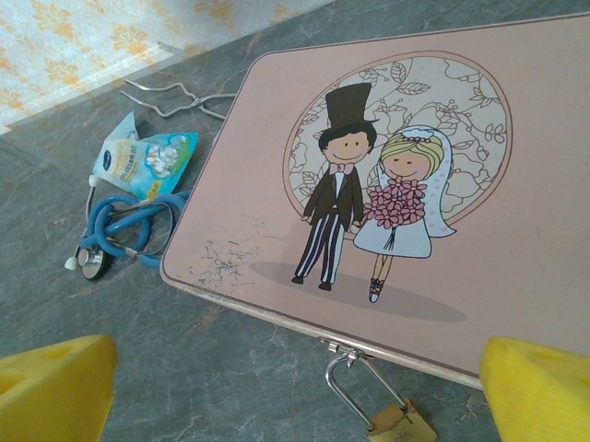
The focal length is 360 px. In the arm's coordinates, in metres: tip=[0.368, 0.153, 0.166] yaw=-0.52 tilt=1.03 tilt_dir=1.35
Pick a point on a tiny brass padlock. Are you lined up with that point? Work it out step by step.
Tiny brass padlock: at (398, 426)
Spot straight below the gripper: (409, 387)
Offset right in the picture: about -0.004 m
Offset up in the picture: about -0.019 m
Picture right, in the arm's axes = (cos(yaw), sin(yaw)) = (cos(-0.52), sin(-0.52)) = (0.868, -0.497)
Picture up, in the arm's axes = (-sin(yaw), cos(yaw)) = (0.497, 0.868)
Move = offset right * picture right + offset up * picture up = -0.004 * (0.868, -0.497) + (-0.019) * (0.497, 0.868) = (-0.013, -0.015) m
Target = tip + move = (0.368, 0.153) + (-0.013, -0.015) = (0.355, 0.138) m
Distance to move = sqrt((-0.013)^2 + (-0.015)^2) = 0.01985 m
Lined up (within 0.02 m)? 0.01985 < 0.02, so yes
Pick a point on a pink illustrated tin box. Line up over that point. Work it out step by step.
Pink illustrated tin box: at (230, 229)
Spot straight below the gripper: (409, 387)
Offset right in the picture: about -0.073 m
Offset up in the picture: about 0.081 m
Picture right, in the arm's axes = (cos(yaw), sin(yaw)) = (cos(-0.52), sin(-0.52)) = (0.868, -0.497)
Picture up, in the arm's axes = (-sin(yaw), cos(yaw)) = (0.497, 0.868)
Move = offset right * picture right + offset up * picture up = -0.073 * (0.868, -0.497) + 0.081 * (0.497, 0.868) = (-0.023, 0.107) m
Target = tip + move = (0.368, 0.153) + (-0.023, 0.107) = (0.345, 0.260) m
Distance to move = sqrt((-0.023)^2 + 0.107^2) = 0.109 m
Lined up before moving (within 0.02 m)? 0.109 >= 0.02, so no
